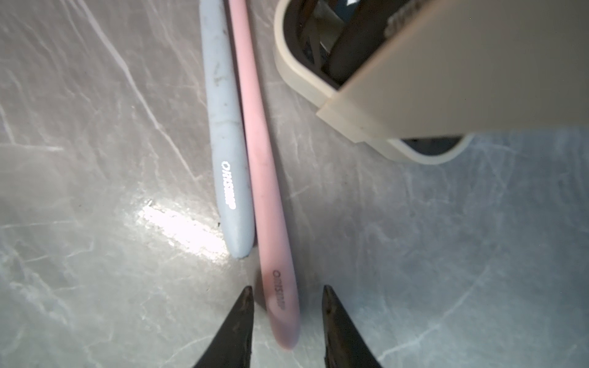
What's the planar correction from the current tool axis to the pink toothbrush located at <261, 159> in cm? Left by 1.2 centimetres / up by 5.6 centimetres
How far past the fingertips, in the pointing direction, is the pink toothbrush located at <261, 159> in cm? ~1.9 centimetres
